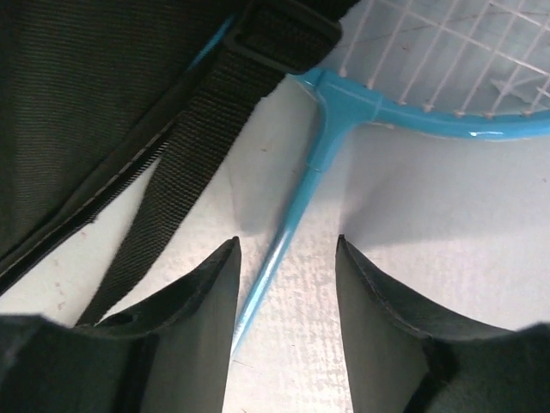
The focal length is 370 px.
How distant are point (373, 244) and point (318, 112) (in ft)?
0.19

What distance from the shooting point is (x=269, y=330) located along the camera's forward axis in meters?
0.18

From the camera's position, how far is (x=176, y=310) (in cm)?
8.2

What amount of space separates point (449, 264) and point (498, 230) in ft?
0.07

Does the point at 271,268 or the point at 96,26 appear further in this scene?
the point at 271,268

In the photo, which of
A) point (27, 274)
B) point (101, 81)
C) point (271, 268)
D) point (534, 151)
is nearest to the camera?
point (534, 151)

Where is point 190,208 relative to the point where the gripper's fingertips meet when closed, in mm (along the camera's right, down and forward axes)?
(-40, -16, 6)

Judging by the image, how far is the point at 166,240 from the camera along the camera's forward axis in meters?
0.17

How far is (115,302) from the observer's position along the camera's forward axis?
19.3cm

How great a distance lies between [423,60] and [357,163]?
4.0 cm

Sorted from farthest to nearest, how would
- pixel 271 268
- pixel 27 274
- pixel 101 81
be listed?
pixel 27 274, pixel 271 268, pixel 101 81

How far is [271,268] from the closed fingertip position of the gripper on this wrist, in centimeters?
1.8

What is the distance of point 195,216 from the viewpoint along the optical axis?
0.16 meters

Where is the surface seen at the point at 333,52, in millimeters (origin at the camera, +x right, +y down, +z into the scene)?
(19, -50, 119)

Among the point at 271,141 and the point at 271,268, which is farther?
the point at 271,268

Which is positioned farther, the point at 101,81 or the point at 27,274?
the point at 27,274

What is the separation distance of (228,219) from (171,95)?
0.177 feet

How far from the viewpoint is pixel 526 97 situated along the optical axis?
112 millimetres

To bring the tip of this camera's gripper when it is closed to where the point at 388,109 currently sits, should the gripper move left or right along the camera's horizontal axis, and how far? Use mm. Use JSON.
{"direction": "right", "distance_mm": 33}

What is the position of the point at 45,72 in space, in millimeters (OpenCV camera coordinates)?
(-86, -50, 142)

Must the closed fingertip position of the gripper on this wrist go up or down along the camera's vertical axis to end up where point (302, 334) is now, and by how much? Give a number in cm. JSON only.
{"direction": "down", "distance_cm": 4.4}

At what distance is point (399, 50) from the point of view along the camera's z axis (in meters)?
0.12

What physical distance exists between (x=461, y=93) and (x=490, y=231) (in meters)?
0.05

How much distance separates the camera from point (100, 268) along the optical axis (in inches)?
7.38

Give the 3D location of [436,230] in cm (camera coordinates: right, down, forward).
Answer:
(6.1, 0.9, 13.8)

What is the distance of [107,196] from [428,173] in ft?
0.43

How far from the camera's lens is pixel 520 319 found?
0.15 m
